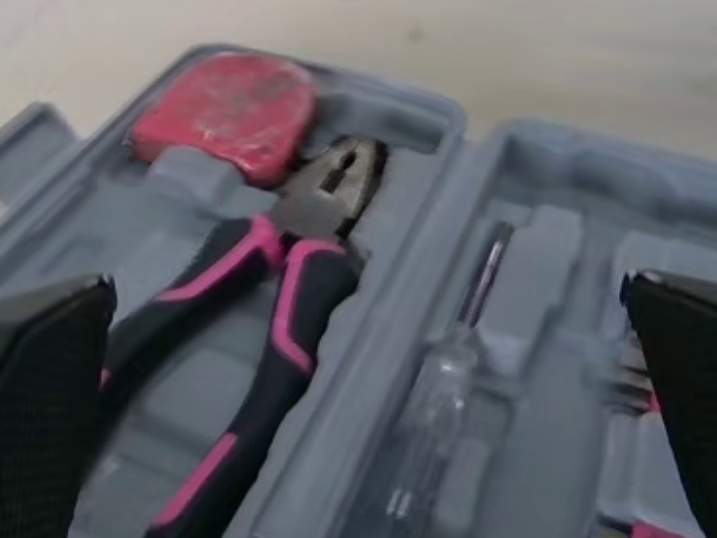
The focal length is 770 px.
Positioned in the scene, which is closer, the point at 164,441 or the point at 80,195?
the point at 164,441

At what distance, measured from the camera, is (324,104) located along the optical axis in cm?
28.6

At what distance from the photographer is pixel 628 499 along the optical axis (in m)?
0.176

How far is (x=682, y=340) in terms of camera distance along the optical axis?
89mm

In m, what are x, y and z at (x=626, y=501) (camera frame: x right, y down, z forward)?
(0.060, 0.052, 0.177)

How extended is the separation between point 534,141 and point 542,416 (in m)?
0.100

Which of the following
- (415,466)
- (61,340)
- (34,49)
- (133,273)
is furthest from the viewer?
(34,49)

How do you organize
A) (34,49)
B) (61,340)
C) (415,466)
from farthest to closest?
(34,49), (415,466), (61,340)

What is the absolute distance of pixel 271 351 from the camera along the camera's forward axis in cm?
20.6

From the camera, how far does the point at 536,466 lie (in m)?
0.194

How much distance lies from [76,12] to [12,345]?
1.136 feet

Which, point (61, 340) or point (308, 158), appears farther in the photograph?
point (308, 158)

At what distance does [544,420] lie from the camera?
0.662ft

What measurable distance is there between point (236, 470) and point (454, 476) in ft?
0.171

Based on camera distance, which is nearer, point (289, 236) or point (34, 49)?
point (289, 236)

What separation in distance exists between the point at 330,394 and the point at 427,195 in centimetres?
8.0

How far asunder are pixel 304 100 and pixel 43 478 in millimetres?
216

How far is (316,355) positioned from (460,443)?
44 millimetres

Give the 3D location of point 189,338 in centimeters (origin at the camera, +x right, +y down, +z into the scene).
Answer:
(-4.9, 2.0, 21.8)

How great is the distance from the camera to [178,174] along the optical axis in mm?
252

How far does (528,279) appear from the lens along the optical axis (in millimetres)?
218

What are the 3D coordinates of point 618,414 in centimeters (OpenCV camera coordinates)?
(6.5, 3.7, 19.8)

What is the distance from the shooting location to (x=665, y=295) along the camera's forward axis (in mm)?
94
